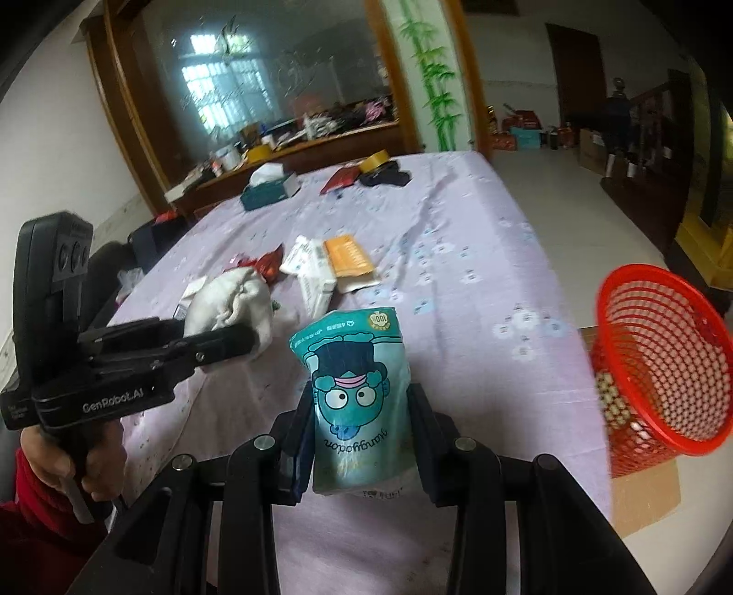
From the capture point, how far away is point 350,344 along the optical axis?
0.375 ft

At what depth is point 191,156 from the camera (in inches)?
46.90

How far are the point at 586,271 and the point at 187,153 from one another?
93.36 inches

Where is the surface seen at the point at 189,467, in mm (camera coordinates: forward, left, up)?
(62, 50, -44)

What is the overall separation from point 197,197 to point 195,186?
58mm

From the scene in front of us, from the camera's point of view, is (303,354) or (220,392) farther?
(220,392)

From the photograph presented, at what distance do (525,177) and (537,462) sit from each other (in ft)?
10.021

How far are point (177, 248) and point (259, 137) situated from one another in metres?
0.643

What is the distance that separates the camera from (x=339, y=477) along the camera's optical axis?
0.092m

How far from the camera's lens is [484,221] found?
0.350 meters

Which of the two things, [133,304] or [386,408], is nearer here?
[386,408]

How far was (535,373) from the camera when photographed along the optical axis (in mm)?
180

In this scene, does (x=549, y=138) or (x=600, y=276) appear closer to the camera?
(x=600, y=276)

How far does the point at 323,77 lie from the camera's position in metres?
0.787

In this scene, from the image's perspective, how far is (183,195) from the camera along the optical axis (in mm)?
1084

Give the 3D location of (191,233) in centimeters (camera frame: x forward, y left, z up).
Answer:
(76.6, 55.2, 26.9)

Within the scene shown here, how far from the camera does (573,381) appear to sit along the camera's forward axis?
163 mm
